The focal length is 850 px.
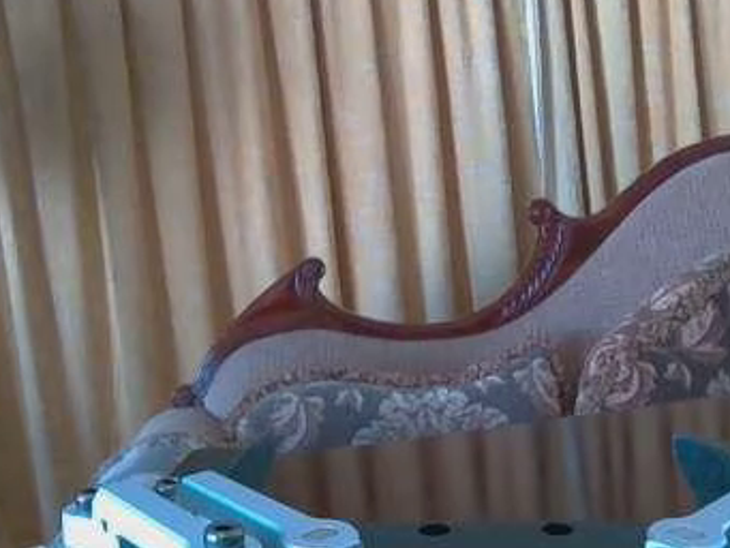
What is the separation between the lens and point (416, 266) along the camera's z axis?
2.529 m

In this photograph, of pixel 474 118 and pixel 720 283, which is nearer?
pixel 720 283

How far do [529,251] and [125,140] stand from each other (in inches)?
47.74

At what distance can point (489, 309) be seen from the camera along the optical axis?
202.0 centimetres

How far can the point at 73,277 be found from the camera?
8.205 ft

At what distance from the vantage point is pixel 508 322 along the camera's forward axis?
1990 millimetres

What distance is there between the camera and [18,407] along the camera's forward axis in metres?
2.508

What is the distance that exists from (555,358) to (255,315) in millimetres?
691

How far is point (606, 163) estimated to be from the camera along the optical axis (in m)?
2.550

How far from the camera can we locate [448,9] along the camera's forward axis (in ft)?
8.031

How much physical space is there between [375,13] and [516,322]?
1.039 meters

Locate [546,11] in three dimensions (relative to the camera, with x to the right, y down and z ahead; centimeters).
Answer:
(54.3, -78.3, 246.1)

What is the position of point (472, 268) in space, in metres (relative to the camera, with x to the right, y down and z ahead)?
(0.326, -0.017, 2.541)

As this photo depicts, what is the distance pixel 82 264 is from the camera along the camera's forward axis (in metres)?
2.501

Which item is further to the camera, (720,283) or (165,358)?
(165,358)

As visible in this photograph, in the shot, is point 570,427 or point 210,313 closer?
point 570,427

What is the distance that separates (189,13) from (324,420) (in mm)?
1336

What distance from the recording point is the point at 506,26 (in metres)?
2.457

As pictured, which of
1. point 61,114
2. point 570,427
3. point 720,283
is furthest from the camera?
point 61,114

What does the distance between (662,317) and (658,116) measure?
40.37 inches

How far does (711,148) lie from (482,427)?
900 mm

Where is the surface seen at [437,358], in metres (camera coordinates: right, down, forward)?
(0.166, 0.189, 1.897)

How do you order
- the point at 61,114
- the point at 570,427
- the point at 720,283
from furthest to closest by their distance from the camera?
1. the point at 61,114
2. the point at 720,283
3. the point at 570,427
